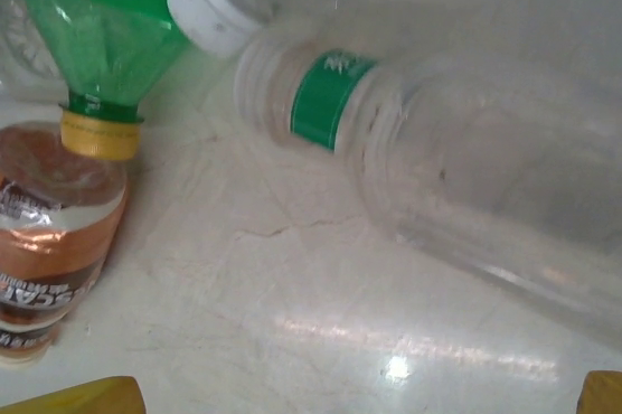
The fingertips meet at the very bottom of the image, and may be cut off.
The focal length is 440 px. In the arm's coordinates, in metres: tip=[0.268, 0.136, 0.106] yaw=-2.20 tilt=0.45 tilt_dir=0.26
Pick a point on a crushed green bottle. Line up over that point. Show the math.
Crushed green bottle: pixel (107, 29)
Spot straight below the gripper: (441, 278)
Error right in the picture ≈ -0.116 m
Error up in the picture ≈ 0.098 m
Picture right, in the arm's axes = (cos(yaw), sin(yaw)) = (cos(-2.20), sin(-2.20)) = (-0.589, -0.808)
Picture up, in the arm's axes = (-sin(yaw), cos(yaw)) = (0.808, -0.589)
Move = error right · picture right + error up · picture up = -0.116 · (-0.589, -0.808) + 0.098 · (0.808, -0.589) = (0.148, 0.036) m
New position = tip + move = (0.268, 0.136) + (0.148, 0.036) = (0.416, 0.172) m
Distance to move = √(0.148² + 0.036²) = 0.152 m
Lined up before moving (within 0.02 m)? 0.152 ≥ 0.02, so no
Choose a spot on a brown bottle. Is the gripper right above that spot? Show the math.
Brown bottle: pixel (63, 198)
Spot straight below the gripper: (441, 278)
Error right in the picture ≈ -0.150 m
Error up in the picture ≈ 0.034 m
Picture right, in the arm's axes = (cos(yaw), sin(yaw)) = (cos(-2.20), sin(-2.20)) = (-0.589, -0.808)
Picture up, in the arm's axes = (-sin(yaw), cos(yaw)) = (0.808, -0.589)
Move = error right · picture right + error up · picture up = -0.150 · (-0.589, -0.808) + 0.034 · (0.808, -0.589) = (0.116, 0.101) m
New position = tip + move = (0.268, 0.136) + (0.116, 0.101) = (0.384, 0.237) m
Distance to move = √(0.116² + 0.101²) = 0.154 m
Lined up (within 0.02 m)? 0.154 ≥ 0.02, so no
